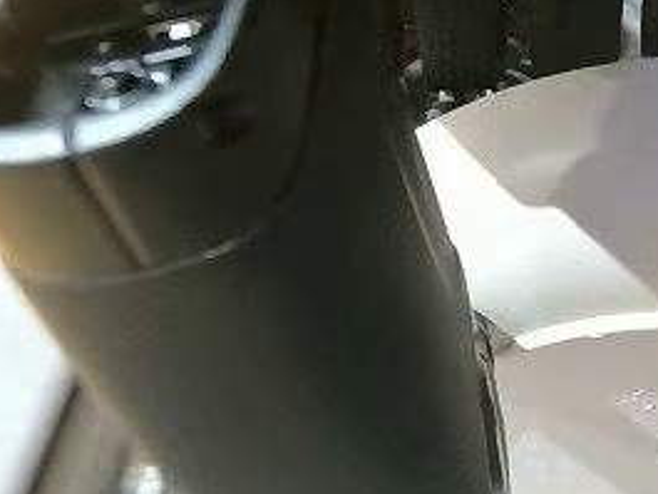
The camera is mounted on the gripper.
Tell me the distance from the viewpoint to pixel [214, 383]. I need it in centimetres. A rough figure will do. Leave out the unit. 7
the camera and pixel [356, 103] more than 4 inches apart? No.
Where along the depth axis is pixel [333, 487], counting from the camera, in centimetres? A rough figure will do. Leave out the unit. 8
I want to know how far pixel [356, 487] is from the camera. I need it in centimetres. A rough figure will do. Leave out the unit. 8
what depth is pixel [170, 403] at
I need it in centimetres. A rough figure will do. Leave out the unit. 7
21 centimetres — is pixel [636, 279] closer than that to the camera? Yes.
